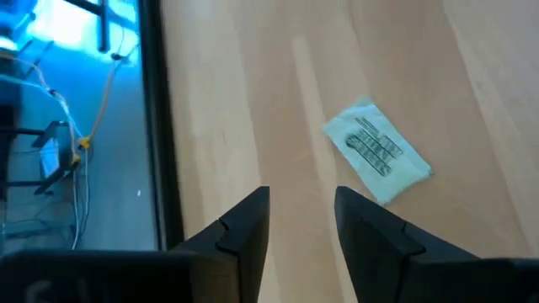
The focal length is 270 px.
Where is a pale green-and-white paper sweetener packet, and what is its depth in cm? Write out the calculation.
Position in the image: (390, 167)
Endpoints: (347, 110), (406, 187)
Span in pixels = √((406 − 347)² + (187 − 110)²) = 97 px
True span ≈ 5.9 cm
Depth = focal length × true span ÷ span in pixels = 270 × 5.9 ÷ 97 = 16.4 cm
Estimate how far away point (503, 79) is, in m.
0.13
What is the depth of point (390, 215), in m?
0.08
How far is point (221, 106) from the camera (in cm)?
24.4
